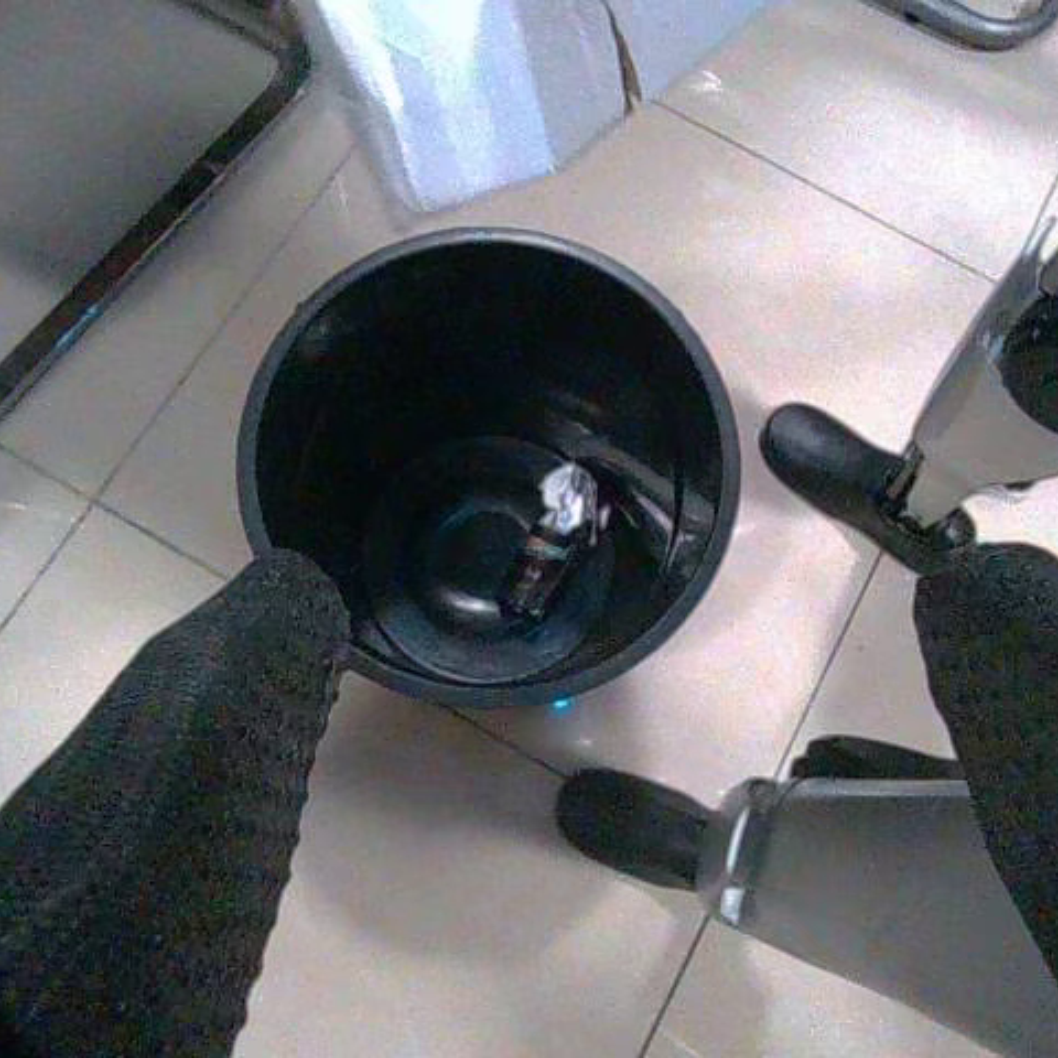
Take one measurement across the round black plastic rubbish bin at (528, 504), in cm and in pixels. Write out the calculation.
Physical span ≈ 26.0 cm
Endpoints: (339, 277), (649, 649)
Span in the image = sqrt((649 - 339)^2 + (649 - 277)^2) = 484 px
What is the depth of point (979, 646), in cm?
9.2
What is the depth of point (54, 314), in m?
0.73
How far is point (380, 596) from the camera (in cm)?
67.6
